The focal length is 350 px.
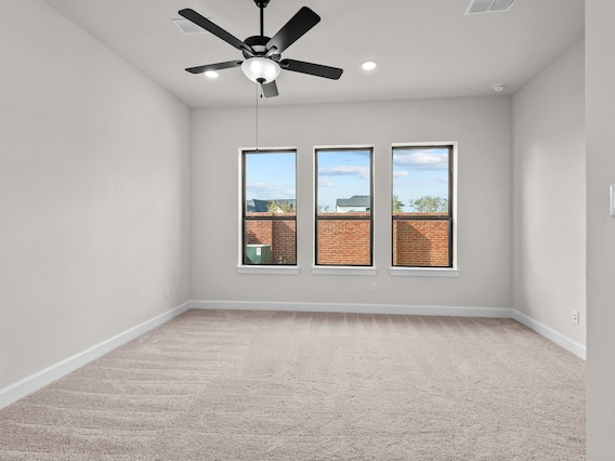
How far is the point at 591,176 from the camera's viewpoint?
1340 mm

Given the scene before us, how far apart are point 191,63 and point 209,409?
3.25 m

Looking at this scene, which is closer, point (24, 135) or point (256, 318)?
point (24, 135)

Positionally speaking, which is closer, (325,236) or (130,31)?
(130,31)

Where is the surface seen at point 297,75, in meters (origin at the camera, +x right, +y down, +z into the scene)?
(-0.11, -1.71, 3.89)

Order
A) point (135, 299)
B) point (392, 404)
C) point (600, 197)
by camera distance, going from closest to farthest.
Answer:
point (600, 197) → point (392, 404) → point (135, 299)

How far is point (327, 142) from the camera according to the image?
483 cm

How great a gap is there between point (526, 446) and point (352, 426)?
932mm

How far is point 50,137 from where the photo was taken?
2716 mm

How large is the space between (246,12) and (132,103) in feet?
5.57

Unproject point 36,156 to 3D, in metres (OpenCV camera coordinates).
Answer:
(-1.96, -0.54, 2.60)

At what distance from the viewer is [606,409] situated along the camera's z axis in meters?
1.24

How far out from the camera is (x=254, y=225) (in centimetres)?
514

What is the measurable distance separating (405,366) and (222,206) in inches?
128

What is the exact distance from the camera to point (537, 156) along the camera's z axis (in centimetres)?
389

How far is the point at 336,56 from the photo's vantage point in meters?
3.47

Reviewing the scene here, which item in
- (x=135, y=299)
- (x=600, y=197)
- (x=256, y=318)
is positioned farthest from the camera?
(x=256, y=318)

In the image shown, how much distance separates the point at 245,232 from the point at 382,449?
3.73m

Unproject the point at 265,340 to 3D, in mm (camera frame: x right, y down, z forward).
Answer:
(-428, 1136, 3659)

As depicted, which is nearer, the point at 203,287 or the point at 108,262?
the point at 108,262

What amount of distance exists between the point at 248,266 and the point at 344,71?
9.20ft

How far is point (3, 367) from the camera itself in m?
2.36

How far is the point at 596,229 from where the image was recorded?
1313mm
